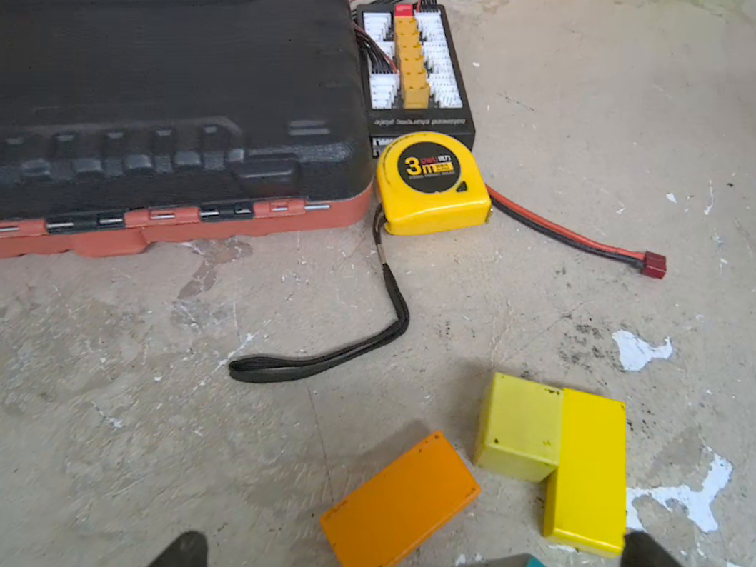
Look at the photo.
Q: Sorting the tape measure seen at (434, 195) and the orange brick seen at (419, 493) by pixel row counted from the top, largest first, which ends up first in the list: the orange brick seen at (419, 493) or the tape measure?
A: The orange brick.
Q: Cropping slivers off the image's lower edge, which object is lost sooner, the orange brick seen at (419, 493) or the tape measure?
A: The orange brick.
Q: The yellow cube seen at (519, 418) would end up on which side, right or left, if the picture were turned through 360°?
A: Right.
